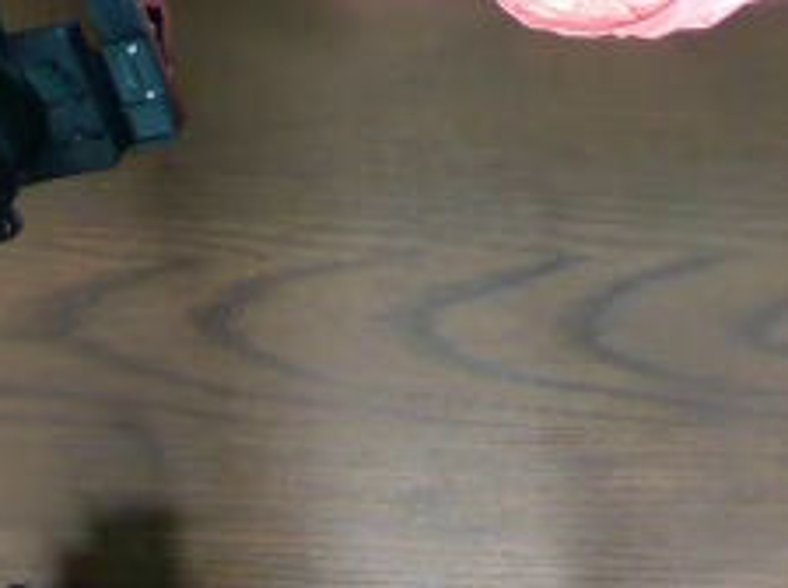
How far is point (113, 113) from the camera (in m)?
0.66
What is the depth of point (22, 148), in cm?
61.7
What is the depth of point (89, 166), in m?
0.65
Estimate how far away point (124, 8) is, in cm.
64.4
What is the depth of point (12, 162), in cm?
60.7
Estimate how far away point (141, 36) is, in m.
0.65
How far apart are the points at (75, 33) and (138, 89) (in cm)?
4.0
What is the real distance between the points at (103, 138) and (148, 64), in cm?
3.5
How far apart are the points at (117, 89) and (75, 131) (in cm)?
2.5
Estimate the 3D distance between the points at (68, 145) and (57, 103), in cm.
1.9
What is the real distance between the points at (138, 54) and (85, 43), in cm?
2.3
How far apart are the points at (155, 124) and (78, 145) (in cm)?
3.3
